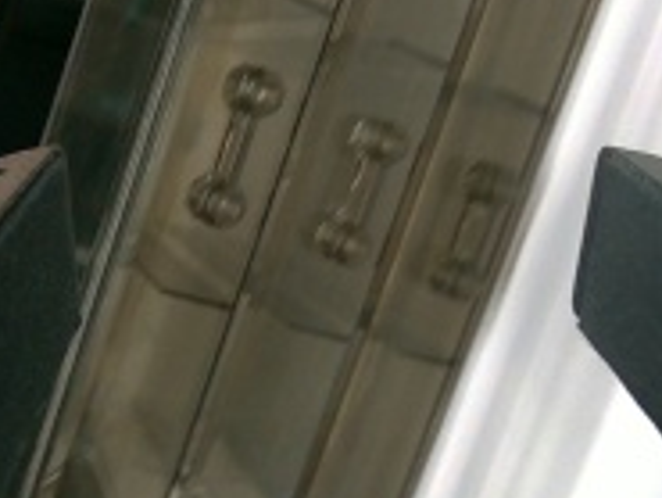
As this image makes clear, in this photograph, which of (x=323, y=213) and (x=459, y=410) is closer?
(x=323, y=213)

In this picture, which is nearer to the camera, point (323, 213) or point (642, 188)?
point (642, 188)

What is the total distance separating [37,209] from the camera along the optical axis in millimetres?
94

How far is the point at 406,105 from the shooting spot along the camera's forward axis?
0.193 meters

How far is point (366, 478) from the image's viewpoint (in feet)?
0.713

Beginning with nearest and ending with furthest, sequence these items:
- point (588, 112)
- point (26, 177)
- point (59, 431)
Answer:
point (26, 177) < point (59, 431) < point (588, 112)

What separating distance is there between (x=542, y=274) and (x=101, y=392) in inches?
4.53

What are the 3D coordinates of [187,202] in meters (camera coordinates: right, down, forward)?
(-0.032, -0.011, 0.173)

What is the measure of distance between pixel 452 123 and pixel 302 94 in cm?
4.3

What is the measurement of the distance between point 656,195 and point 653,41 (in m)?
0.114

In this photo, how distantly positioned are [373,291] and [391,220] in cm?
1.9

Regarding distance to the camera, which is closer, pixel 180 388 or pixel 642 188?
pixel 642 188

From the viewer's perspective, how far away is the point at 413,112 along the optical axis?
19.4cm

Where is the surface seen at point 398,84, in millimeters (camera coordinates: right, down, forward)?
(16, -40, 191)

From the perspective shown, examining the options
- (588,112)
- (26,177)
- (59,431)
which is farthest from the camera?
(588,112)

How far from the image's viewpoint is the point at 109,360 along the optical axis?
0.576ft

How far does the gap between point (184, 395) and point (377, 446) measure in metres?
0.059

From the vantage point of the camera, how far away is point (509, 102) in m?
0.206

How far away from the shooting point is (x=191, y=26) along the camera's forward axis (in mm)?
165

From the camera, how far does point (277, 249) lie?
0.609ft

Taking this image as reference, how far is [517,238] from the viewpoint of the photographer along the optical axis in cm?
21.8

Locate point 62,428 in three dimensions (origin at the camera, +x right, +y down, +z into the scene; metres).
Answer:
(-0.060, 0.040, 0.171)

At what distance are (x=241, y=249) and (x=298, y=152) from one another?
2.6 cm
